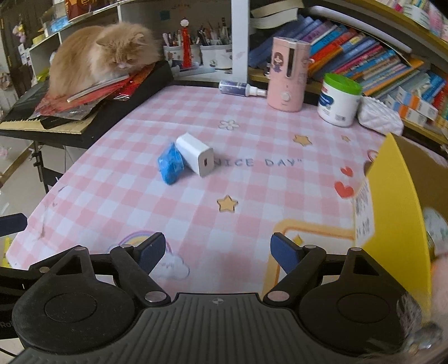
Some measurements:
In the image, going from the orange cat to the white charger block seen at (x=196, y=154), is the direction up or down?
down
Tell me whether the orange cat has to head closer to the camera or farther from the camera to reach the white charger block seen at (x=196, y=154).
closer
Toward the blue packet: must the orange cat shift left or right in the frame?
right
in this photo, which way does the orange cat have to slide to end up at the white charger block seen at (x=196, y=154): right or left?
right
As seen in the frame, should the orange cat be carried up or down to reach the blue packet?
down
